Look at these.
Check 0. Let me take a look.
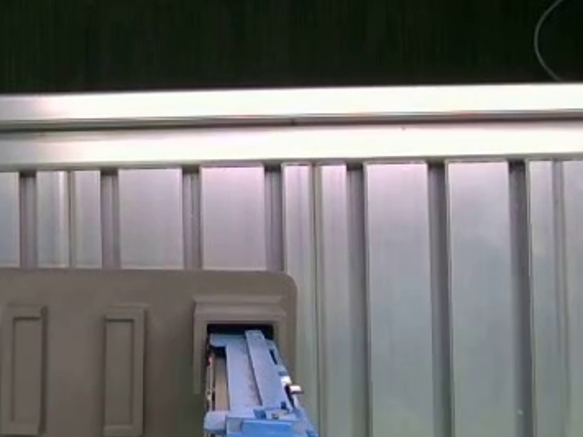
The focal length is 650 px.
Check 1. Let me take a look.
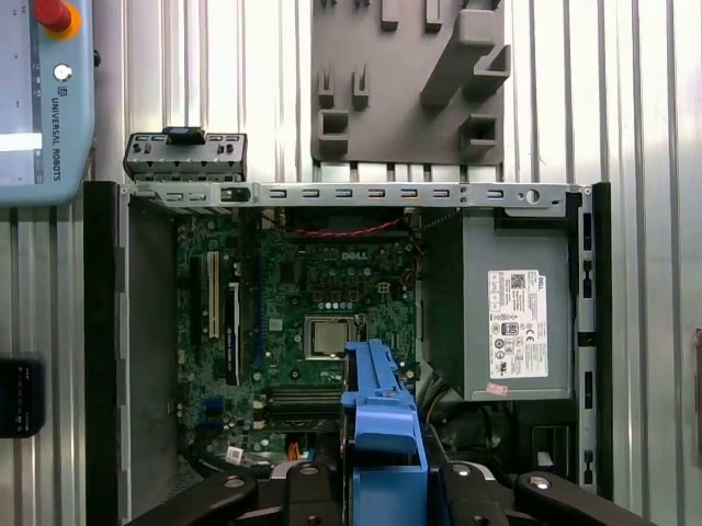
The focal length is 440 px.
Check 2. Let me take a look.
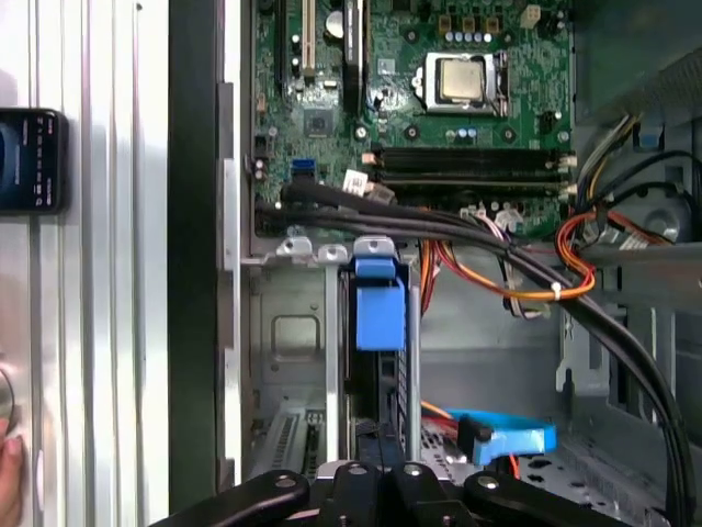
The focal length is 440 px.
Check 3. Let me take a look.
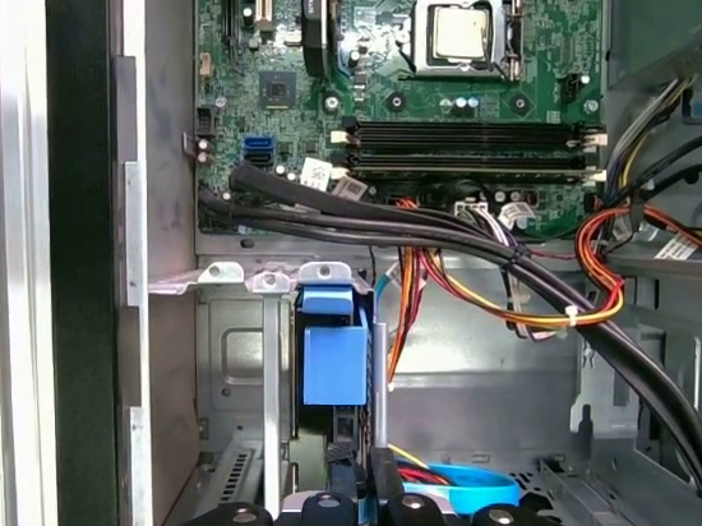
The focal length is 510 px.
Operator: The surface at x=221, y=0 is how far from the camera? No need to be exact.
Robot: 30 cm
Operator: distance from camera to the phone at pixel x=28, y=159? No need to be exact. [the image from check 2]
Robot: 32 cm
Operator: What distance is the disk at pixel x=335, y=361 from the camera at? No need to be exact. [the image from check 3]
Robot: 17 cm
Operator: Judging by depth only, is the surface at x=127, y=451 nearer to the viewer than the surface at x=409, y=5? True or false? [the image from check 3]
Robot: true
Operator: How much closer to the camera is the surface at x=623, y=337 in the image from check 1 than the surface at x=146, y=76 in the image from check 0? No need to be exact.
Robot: 63 cm
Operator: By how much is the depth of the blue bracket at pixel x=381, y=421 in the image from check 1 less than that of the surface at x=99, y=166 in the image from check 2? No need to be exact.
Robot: 21 cm
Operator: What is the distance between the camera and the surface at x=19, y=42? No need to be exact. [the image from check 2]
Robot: 33 cm
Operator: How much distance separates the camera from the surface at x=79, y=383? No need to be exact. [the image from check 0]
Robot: 30 cm
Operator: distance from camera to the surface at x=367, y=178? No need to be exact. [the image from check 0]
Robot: 32 cm
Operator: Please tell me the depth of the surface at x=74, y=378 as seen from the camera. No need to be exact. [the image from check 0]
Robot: 30 cm
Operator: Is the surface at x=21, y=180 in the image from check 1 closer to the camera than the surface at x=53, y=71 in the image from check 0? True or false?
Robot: true
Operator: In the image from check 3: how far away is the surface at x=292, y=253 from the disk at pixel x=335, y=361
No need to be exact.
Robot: 15 cm
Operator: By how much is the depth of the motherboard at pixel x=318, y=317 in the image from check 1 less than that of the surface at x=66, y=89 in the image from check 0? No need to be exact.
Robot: 66 cm
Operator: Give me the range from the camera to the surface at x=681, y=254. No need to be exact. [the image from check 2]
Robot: 23 cm
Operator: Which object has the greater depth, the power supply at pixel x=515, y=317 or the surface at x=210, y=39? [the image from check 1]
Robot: the surface at x=210, y=39
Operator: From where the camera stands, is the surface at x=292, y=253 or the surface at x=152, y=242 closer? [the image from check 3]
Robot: the surface at x=152, y=242
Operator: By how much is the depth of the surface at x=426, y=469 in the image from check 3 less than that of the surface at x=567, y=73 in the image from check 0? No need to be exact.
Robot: 99 cm
